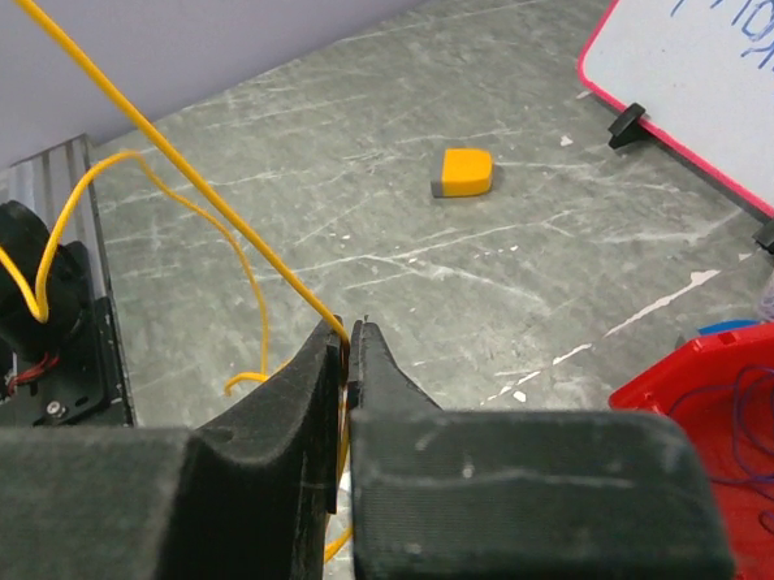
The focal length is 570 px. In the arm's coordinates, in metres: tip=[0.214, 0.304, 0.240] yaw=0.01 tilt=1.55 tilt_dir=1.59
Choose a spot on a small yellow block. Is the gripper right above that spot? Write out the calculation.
Small yellow block: at (462, 176)
Where the gripper would land: (437, 545)
Gap right in the picture ≈ 0.042 m
Gap up in the picture ≈ 0.288 m
Picture right, in the arm's axes = (cos(yaw), sin(yaw)) = (cos(0.01), sin(0.01)) = (1.000, 0.010)
Picture up, in the arm's axes = (-sin(yaw), cos(yaw)) = (-0.010, 1.000)
Move = gap right * picture right + gap up * picture up = 0.042 * (1.000, 0.010) + 0.288 * (-0.010, 1.000) = (0.039, 0.288) m
New position = tip + move = (0.214, 0.304) + (0.039, 0.288) = (0.253, 0.592) m
Length of the move = sqrt(0.039^2 + 0.288^2) = 0.291 m
Lined up (within 0.02 m)? 0.291 >= 0.02, so no
